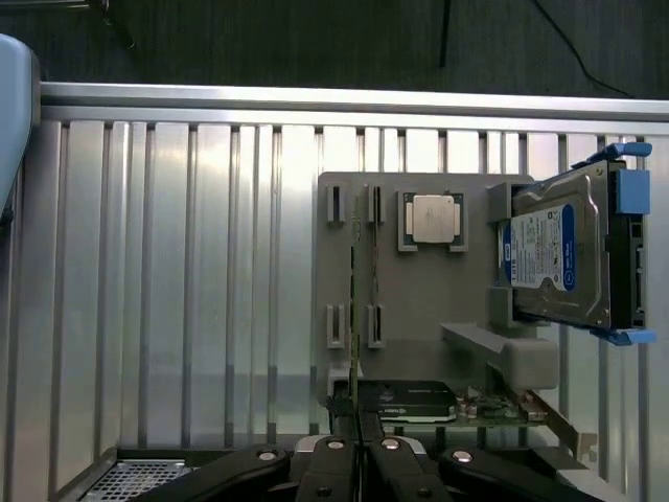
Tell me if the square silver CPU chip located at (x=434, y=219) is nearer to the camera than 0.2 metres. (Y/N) N
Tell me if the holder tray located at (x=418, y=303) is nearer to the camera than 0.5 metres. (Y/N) Y
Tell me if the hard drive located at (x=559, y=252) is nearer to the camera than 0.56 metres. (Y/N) Y
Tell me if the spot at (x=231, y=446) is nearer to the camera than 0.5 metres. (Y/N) Y
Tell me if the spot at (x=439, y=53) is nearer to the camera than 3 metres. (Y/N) Y
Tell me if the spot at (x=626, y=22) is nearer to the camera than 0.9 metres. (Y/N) N
